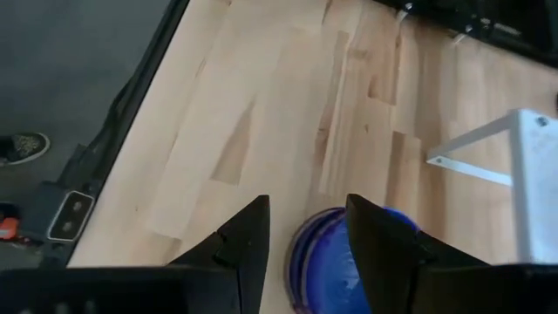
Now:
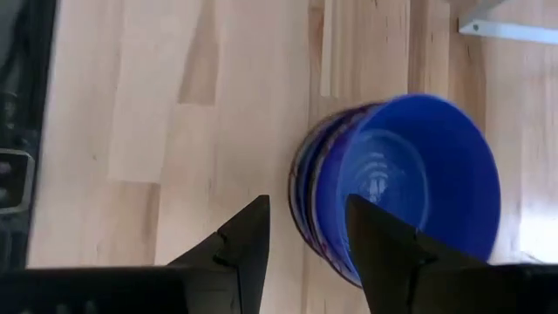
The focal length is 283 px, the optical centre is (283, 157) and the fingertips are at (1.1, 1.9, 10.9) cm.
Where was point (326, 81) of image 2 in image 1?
[324, 182]
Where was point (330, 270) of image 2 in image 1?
out of view
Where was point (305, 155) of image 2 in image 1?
[301, 238]
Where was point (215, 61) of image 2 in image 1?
[245, 153]
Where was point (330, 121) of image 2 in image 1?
[323, 214]
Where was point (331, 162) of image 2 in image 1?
[321, 245]
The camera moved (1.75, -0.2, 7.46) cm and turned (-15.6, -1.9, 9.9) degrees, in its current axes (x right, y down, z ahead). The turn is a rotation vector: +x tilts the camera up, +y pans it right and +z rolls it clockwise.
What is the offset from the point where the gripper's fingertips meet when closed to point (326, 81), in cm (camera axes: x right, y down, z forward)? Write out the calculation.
Same point in image 1: (324, 182)
Lens distortion: small
Without the rotation = (324, 182) rotated by (15.6, 1.9, -9.9) degrees = (331, 96)
Shift in y = 96 - 81 = 15 px
Pixels from centre = 96 - 157 = -61 px
Depth = (focal length · move down - pixels from centre · move ahead) / shift = (283 · (-0.2) - (-61) · 7.46) / 15 = (-56.6 - (-455.06)) / 15 = 398.46 / 15 = 26.6 cm
Right of the camera = (x - centre x) · depth / focal length = (326 - 283) · 26.6 / 283 = 4.0 cm
Down from the camera = (y - centre y) · depth / focal length = (81 - 157) · 26.6 / 283 = -7.1 cm
From the fingertips = (right, down, depth) - fingertips = (4.0, -7.1, 26.6) - (1.1, 1.9, 10.9) = (2.9, -9.0, 15.7) cm
Between the fingers? no
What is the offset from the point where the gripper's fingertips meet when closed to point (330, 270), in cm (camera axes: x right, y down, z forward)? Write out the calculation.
Same point in image 1: out of view, so can't triangulate
Depth by eye ≈ 25.3 cm
Right of the camera = (x - centre x) · depth / focal length = (330 - 283) · 25.3 / 283 = 4.2 cm
Down from the camera = (y - centre y) · depth / focal length = (270 - 157) · 25.3 / 283 = 10.1 cm
From the fingertips = (right, down, depth) - fingertips = (4.2, 10.1, 25.3) - (1.1, 1.9, 10.9) = (3.1, 8.2, 14.4) cm
Between the fingers? no
